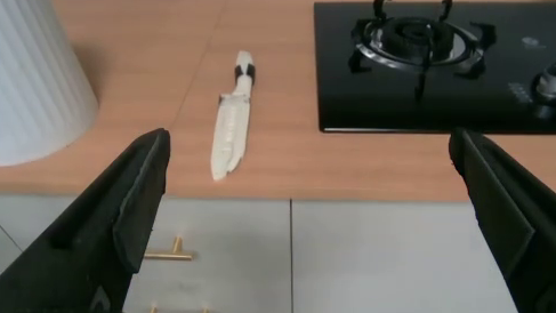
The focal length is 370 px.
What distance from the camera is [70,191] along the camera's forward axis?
42.8 centimetres

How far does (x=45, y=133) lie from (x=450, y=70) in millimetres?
562

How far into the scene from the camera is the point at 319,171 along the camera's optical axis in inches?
16.98

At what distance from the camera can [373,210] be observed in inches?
17.88

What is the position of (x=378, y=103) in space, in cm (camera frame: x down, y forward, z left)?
(-7.3, 50.9, -13.8)

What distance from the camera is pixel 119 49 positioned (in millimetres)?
619

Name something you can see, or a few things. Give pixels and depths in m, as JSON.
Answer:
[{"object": "knife", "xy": [232, 118], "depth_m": 0.479}]

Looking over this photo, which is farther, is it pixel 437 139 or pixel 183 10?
pixel 183 10

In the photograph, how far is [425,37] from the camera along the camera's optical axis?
1.976 feet

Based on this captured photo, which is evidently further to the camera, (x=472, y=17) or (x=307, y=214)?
(x=472, y=17)

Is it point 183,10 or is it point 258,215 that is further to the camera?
point 183,10

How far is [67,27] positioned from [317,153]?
21.25 inches

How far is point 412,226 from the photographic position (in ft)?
1.560

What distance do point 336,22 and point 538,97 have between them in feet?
1.123

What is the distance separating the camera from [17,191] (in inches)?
17.22

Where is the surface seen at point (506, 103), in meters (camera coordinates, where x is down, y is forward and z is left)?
(-0.074, 0.508, -0.317)

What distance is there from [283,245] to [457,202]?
23.9 cm

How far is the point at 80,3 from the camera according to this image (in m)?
0.747
